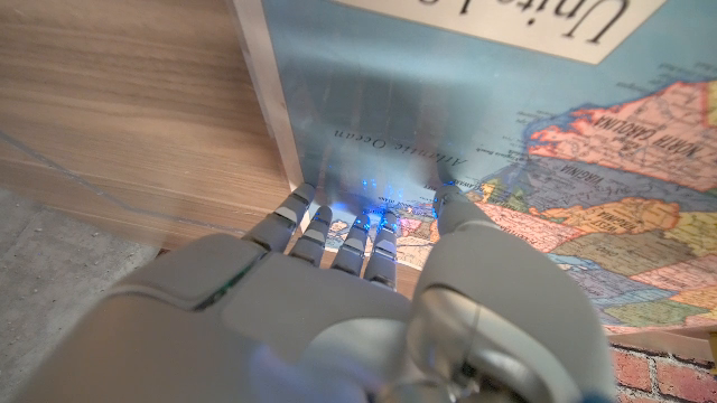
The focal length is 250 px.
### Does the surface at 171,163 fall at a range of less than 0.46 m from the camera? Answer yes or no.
yes

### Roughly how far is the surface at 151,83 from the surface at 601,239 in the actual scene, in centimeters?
26 cm

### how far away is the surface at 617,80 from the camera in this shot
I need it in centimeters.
8 cm

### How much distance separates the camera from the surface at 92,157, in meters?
0.22 m

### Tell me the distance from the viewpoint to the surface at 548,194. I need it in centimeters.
12 cm

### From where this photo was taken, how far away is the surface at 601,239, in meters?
0.14 m

